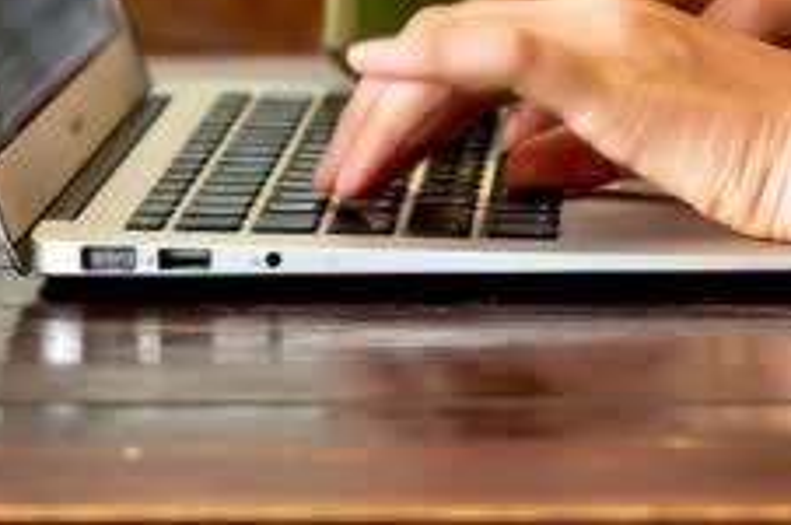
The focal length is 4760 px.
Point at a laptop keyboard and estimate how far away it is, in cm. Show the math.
Pixel: (285, 201)
Opposite edges: (166, 169), (561, 204)
Size in pixels = sqrt((561 - 166)^2 + (204 - 169)^2) = 397 px
Physical size ≈ 10.7 cm
Distance = focal length * physical size / size in pixels = 4760 * 10.7 / 397 = 128.3 cm
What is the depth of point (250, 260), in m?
1.188
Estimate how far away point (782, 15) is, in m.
1.352
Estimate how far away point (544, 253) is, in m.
1.182
